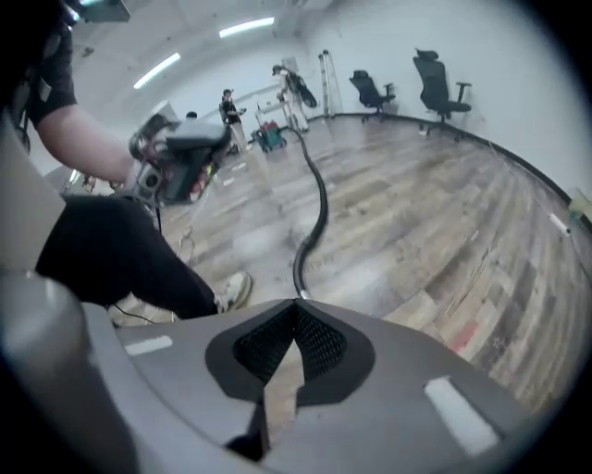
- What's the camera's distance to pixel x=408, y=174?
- 739 millimeters
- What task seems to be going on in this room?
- It looks like people are cleaning or vacuuming the room, though the exact task isn't certain.
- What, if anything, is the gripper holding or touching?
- Its jaw tips meet where the near end of a long black hose appears, but it isn't clear whether they are gripping it.
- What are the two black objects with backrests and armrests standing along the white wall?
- They are office chairs.
